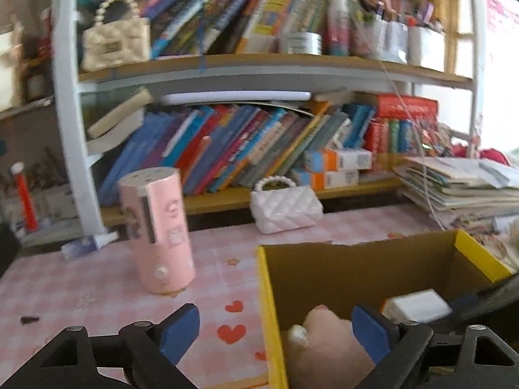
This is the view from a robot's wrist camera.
Prompt: Would the white quilted pouch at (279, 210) need a longer hook than the tall pink cylinder at (152, 202) to pull it in to the camera?
Response: yes

Prompt: Which way would a fan aimed from the white quilted pouch at the tall pink cylinder at (152, 202) push the air, right or left as seen by the camera?
Response: left

Prompt: Dragging the mouse pointer from the tall pink cylinder at (152, 202) to the white quilted pouch in this image, which way would it move, left or right?
Response: right

